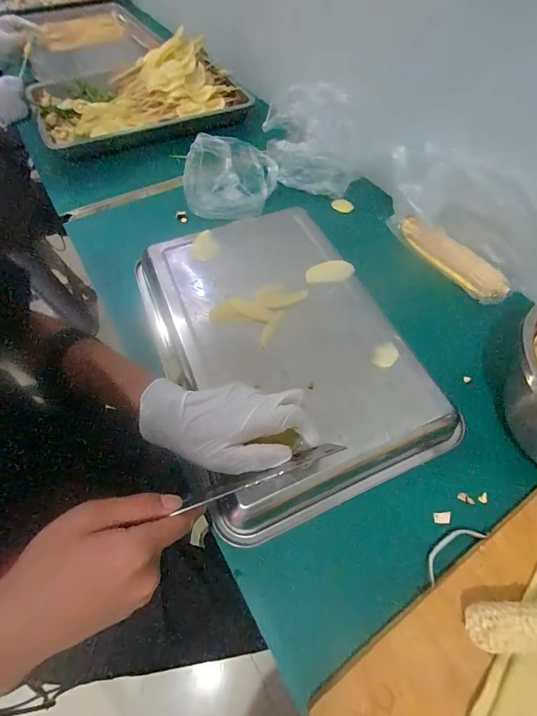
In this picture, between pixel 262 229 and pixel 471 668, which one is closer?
pixel 471 668

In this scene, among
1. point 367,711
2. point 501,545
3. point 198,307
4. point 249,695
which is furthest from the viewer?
point 249,695

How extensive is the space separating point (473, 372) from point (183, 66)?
97.8cm

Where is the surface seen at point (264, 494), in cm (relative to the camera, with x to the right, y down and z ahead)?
(-0.5, 14.5, 34.8)

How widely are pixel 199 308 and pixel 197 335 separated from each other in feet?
0.146

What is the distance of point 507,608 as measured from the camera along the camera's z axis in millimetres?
298

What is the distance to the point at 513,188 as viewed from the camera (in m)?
0.498

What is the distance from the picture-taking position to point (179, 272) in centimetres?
52.1

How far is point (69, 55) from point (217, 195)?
3.798 feet

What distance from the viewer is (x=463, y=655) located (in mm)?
305

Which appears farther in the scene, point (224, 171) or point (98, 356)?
point (224, 171)

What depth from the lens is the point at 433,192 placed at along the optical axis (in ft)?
1.981

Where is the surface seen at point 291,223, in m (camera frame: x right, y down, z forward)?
(0.040, -0.238, 0.579)

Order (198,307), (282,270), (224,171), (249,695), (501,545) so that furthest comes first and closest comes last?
(249,695) → (224,171) → (282,270) → (198,307) → (501,545)

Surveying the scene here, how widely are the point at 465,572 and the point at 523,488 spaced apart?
0.440ft

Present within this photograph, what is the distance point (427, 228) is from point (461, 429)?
0.377 meters

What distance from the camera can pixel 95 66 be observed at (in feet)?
3.830

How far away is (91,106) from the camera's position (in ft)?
2.840

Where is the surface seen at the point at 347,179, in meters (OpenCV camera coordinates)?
(0.165, -0.373, 0.686)

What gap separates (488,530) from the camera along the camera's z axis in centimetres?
36.9

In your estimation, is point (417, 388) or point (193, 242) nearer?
point (417, 388)

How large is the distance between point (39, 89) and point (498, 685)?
1474 mm

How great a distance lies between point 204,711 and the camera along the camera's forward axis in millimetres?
890
